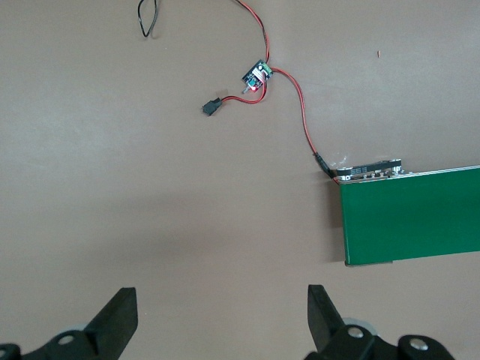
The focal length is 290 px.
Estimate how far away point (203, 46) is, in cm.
54.0
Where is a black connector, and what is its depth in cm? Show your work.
Location: (212, 105)
Edges: (205, 112), (219, 98)
Size in the image = √((219 - 205)² + (112 - 98)²) = 20 px
Physical size ≈ 3.8 cm
Distance from the camera = focal length · physical size / size in the image = 290 · 3.8 / 20 = 55.1 cm
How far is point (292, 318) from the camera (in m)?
0.62
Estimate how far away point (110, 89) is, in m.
0.56
